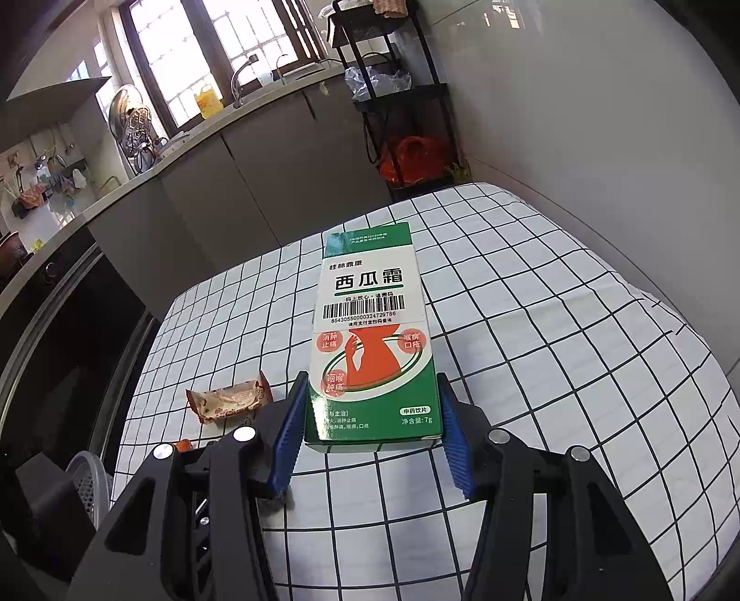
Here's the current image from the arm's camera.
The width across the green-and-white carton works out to 0.050 meters.
